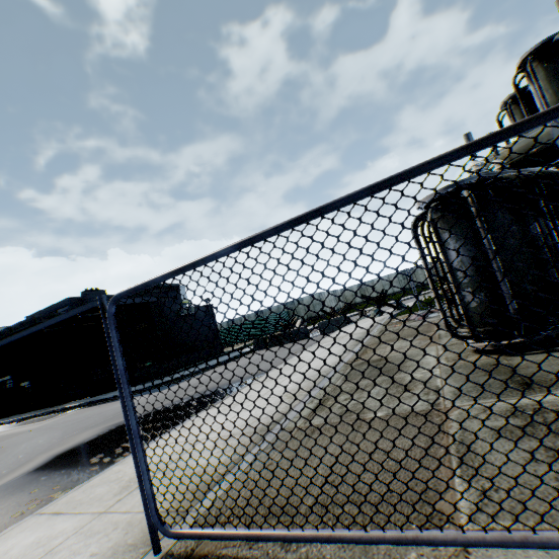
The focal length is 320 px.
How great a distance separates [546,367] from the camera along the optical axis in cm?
426

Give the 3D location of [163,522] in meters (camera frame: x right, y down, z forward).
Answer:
(-0.95, 1.99, 2.65)

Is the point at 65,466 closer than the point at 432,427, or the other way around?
the point at 432,427

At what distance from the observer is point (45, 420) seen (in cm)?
1778

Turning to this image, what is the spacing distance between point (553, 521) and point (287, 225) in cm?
236

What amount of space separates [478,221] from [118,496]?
21.1 feet

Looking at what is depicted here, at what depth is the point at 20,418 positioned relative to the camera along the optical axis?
72.6ft

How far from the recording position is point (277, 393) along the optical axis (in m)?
7.19

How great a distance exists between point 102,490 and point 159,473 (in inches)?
31.3

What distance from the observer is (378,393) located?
5.18 metres

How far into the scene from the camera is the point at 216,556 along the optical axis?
2431 millimetres

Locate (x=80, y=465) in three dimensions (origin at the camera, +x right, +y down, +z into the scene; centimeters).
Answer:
(-416, 389, 676)

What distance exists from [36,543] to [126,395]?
7.58ft

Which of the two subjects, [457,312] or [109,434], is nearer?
[457,312]

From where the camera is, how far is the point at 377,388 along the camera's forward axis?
5.46 meters

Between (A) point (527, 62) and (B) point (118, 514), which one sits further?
(A) point (527, 62)

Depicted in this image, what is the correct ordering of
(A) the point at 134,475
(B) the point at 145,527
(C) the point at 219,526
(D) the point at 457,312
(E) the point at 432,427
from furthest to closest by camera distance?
(D) the point at 457,312 > (A) the point at 134,475 > (E) the point at 432,427 > (B) the point at 145,527 > (C) the point at 219,526

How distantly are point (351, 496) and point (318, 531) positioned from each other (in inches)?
27.7

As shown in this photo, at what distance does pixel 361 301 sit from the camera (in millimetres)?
51430

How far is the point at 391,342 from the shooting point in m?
9.48

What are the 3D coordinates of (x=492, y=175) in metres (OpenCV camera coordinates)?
(3.61, -1.75, 5.51)

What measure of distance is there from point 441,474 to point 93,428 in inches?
453

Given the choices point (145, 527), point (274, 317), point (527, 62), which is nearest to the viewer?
point (145, 527)
